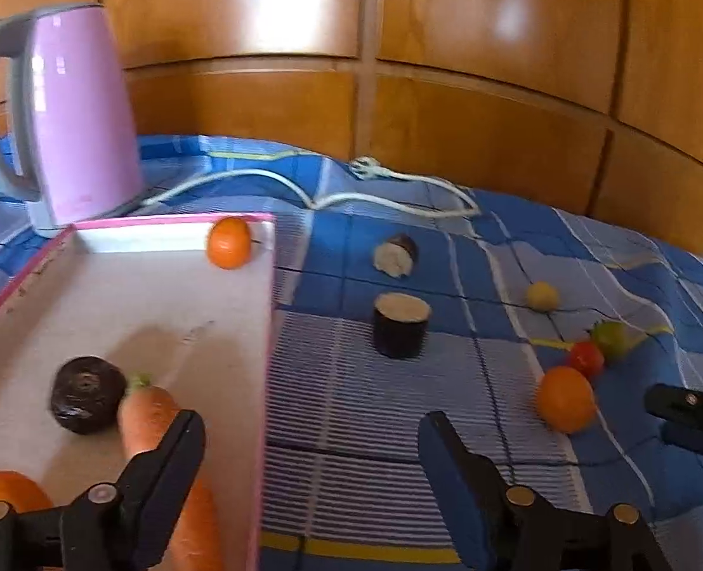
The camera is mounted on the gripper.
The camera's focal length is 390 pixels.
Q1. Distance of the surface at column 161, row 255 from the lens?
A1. About 28.6 cm

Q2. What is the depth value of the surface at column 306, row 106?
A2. About 48.1 cm

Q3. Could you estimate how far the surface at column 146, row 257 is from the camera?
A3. About 28.2 cm

